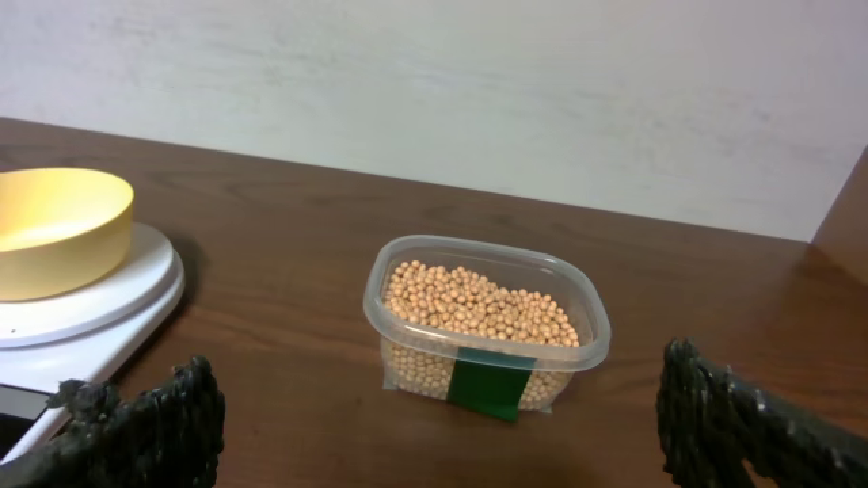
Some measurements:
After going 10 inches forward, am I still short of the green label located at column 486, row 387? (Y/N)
N

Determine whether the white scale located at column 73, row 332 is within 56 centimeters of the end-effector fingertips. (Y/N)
Y

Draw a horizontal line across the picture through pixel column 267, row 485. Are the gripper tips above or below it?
above

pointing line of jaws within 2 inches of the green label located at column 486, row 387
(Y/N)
N

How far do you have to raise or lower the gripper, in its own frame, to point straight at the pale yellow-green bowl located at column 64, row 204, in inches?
down by 1.6

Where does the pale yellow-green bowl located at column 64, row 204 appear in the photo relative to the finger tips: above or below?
above

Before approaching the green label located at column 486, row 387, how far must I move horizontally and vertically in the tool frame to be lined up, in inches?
right by 1.4, down by 5.0

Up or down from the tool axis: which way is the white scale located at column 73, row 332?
down

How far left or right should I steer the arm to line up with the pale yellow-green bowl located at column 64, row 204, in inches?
left by 11.0

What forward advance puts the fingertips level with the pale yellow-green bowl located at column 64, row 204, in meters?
0.238

